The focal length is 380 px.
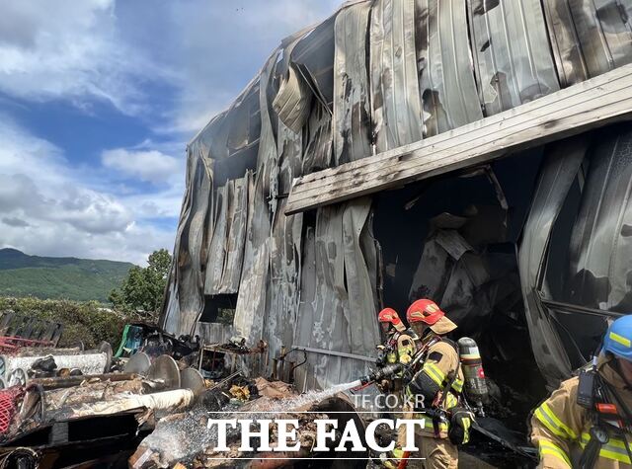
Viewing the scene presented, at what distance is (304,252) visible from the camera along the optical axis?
7.82m

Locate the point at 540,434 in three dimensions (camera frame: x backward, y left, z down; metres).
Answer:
(-2.03, -1.21, 1.08)

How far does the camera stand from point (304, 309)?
24.8 ft

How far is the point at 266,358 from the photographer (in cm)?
874

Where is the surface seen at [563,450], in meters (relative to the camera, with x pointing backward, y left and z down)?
(-1.94, -1.28, 1.12)

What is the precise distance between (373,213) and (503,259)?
84.3 inches

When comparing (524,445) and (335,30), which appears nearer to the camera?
(524,445)

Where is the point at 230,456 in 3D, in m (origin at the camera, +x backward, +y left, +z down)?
(-4.02, 0.91, 2.37)

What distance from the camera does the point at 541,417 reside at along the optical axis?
6.72ft

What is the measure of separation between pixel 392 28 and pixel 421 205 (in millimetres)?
3062

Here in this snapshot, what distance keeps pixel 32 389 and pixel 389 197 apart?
18.9ft

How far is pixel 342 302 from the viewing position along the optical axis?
671 cm

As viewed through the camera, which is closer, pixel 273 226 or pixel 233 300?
pixel 273 226

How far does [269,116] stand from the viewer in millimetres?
10055

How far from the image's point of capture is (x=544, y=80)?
4.45 metres

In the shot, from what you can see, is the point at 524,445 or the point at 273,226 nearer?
the point at 524,445

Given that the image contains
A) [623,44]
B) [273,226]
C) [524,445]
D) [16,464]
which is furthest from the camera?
[273,226]

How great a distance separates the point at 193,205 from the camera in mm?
13570

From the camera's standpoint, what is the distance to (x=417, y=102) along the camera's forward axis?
5.83m

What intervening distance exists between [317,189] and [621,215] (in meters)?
4.68

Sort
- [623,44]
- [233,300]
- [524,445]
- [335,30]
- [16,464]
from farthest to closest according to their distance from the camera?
[233,300] > [335,30] > [524,445] > [623,44] > [16,464]

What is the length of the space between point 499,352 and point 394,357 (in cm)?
220

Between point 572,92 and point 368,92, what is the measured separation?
3269 mm
